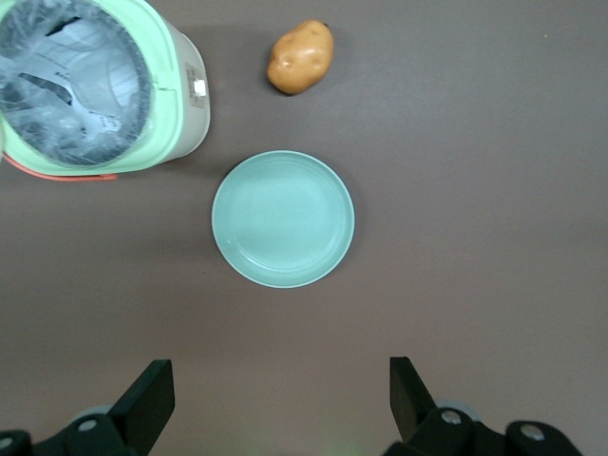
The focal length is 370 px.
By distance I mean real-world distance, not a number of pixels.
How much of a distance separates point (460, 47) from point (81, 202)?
22.24 inches

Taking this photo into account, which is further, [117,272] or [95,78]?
[117,272]

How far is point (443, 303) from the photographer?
1.875 feet

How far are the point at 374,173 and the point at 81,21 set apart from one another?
368 millimetres

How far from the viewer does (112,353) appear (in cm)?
58.8

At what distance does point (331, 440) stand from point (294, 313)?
10.16 inches

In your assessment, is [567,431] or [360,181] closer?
[360,181]

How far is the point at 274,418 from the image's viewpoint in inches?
24.62

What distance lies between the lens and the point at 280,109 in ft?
1.617

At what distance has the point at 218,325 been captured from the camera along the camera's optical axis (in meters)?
0.576

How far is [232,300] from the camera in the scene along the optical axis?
565mm

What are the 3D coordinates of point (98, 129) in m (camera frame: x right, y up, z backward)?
(-0.186, 0.088, -0.322)

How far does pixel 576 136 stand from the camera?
0.506 metres

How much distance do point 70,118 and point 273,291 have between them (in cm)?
34.7

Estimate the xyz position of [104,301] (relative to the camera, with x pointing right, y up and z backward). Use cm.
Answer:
(-31.7, -11.3, -56.4)

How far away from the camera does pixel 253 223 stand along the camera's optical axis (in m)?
0.525

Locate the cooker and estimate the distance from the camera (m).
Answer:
(161, 104), 0.326 m

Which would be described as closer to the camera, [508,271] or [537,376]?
[508,271]
